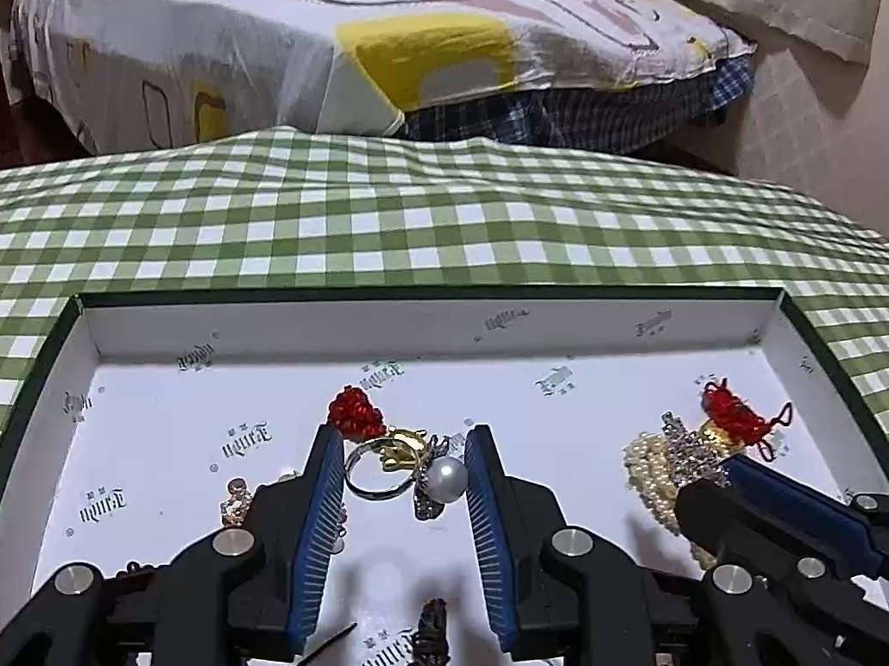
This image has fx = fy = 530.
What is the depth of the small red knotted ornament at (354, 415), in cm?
18.6
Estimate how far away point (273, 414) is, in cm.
18.8
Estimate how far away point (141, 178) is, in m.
0.32
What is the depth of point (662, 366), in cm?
21.8
